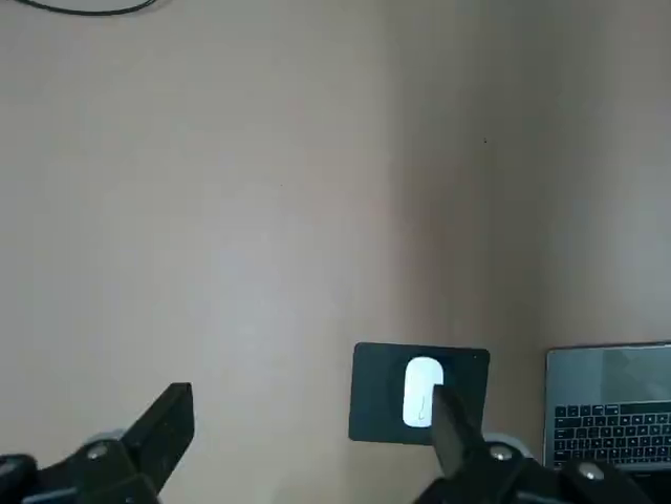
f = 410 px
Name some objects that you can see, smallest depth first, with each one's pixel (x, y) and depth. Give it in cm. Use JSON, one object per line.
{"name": "white computer mouse", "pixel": [421, 373], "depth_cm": 62.6}
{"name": "black mouse pad", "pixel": [379, 372], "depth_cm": 62.6}
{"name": "silver laptop", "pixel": [612, 404], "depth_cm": 62.7}

